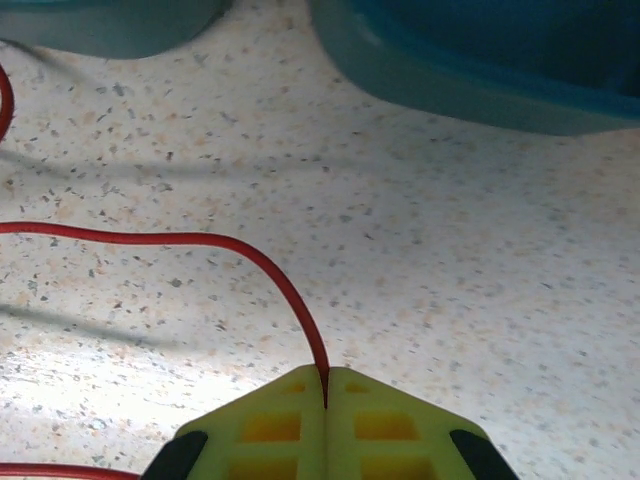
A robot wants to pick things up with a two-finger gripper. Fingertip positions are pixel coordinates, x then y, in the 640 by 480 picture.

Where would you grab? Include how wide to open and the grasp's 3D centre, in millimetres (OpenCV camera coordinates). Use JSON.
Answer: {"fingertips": [[234, 333], [282, 188]], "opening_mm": 52, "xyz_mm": [-21, 6, 132]}

